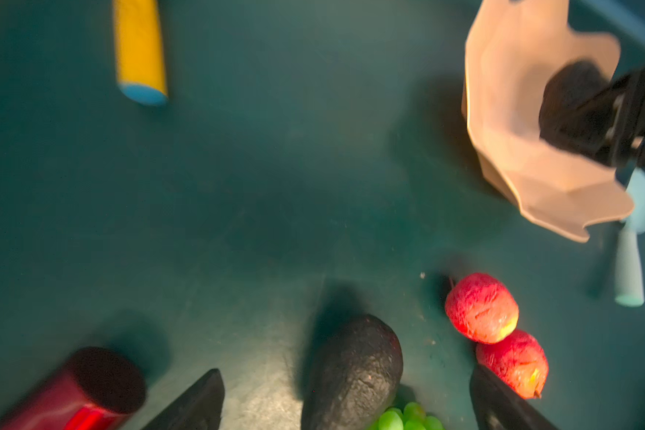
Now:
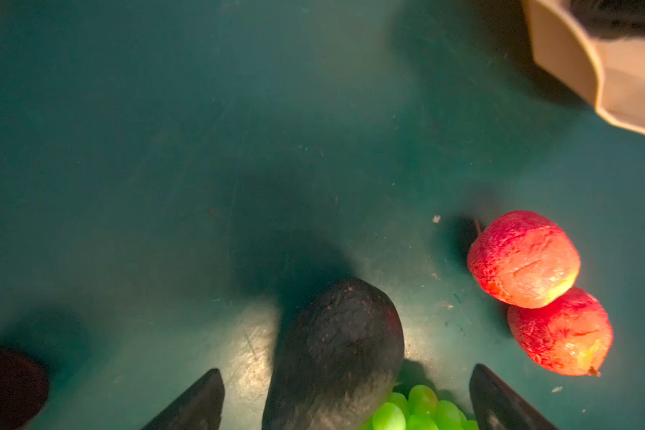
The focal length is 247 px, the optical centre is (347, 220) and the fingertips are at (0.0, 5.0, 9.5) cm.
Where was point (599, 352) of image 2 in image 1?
[540, 379]
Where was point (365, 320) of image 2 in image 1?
[379, 341]
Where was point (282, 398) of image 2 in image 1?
[320, 396]
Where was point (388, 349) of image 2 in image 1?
[394, 362]
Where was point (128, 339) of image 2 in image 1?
[201, 353]
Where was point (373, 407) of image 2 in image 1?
[382, 408]
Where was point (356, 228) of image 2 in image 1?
[367, 279]
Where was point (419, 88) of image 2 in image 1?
[409, 186]
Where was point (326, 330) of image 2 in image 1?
[353, 347]
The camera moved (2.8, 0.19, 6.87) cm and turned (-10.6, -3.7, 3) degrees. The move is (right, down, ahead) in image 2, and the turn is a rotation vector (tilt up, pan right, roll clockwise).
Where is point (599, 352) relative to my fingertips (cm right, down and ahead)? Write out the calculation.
In image 1: (540, 379)
Lens distortion: small
Without the rotation = (540, 379) rotated by (10.6, 3.7, -3) degrees = (554, 317)
Parallax in x = 554 - 599 = -45 px
Pixels from centre = 554 - 347 = 207 px
Depth = (focal length * move right - pixels from centre * move ahead) / parallax = (247 * 2.8 - 207 * 6.87) / (-45) = (691.6 - 1422.09) / (-45) = -730.49 / (-45) = 16.2 cm
Right of the camera ~ 16.6 cm
Down from the camera ~ 8.1 cm
Offset = (right, down, depth) - fingertips = (16.6, 8.1, 16.2) - (0.0, 5.0, 9.5) = (16.6, 3.1, 6.7) cm
If I closed now, would that point be between the fingertips? no
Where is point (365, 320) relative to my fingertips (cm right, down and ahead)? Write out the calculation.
In image 1: (379, 341)
Lens distortion: small
Without the rotation = (379, 341) rotated by (10.6, 3.7, -3) degrees = (397, 287)
Parallax in y = 287 - 320 = -33 px
Pixels from centre = 287 - 220 = 67 px
Depth = (focal length * move down - pixels from centre * move ahead) / parallax = (247 * 0.19 - 67 * 6.87) / (-33) = (46.93 - 460.29) / (-33) = -413.36 / (-33) = 12.5 cm
Right of the camera ~ 0.9 cm
Down from the camera ~ 4.8 cm
Offset = (right, down, depth) - fingertips = (0.9, 4.8, 12.5) - (0.0, 5.0, 9.5) = (0.9, -0.2, 3.0) cm
If I closed now, would that point be between the fingertips? no
